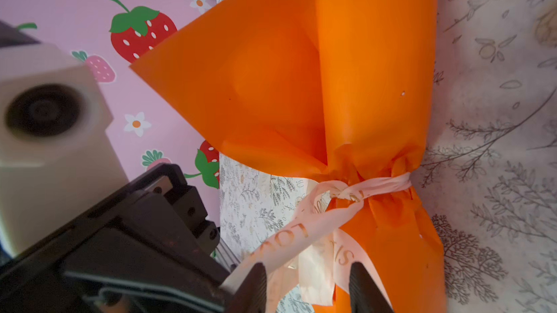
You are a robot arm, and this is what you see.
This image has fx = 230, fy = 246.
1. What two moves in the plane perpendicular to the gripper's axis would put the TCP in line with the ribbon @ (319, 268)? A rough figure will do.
It's 1 cm to the right and 4 cm down.
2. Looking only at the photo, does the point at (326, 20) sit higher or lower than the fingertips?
The point at (326, 20) is higher in the photo.
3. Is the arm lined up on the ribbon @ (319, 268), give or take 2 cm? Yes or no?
no
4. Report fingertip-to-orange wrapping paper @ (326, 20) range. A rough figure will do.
That's about 13 cm.
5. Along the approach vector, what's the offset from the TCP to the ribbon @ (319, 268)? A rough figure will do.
I'd say 3 cm.
